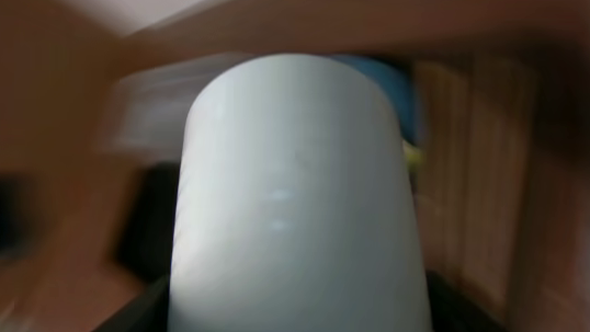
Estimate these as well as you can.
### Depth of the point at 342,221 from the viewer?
Somewhere near 0.073 m.

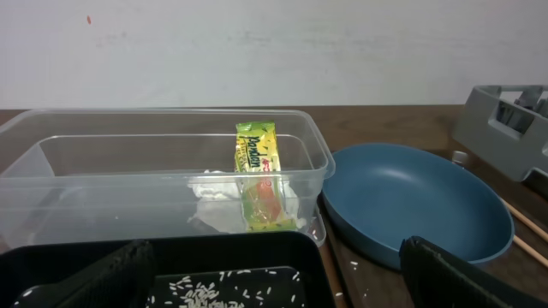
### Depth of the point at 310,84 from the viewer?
Somewhere near 0.609 m.

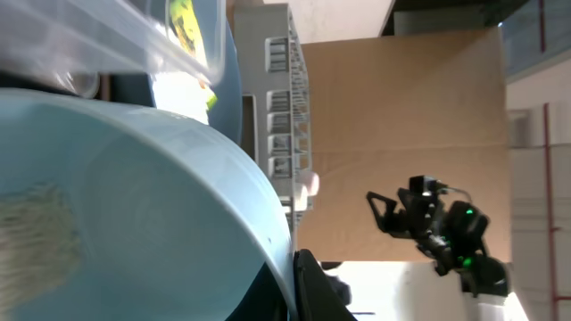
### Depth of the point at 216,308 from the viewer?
Somewhere near 0.128 m.

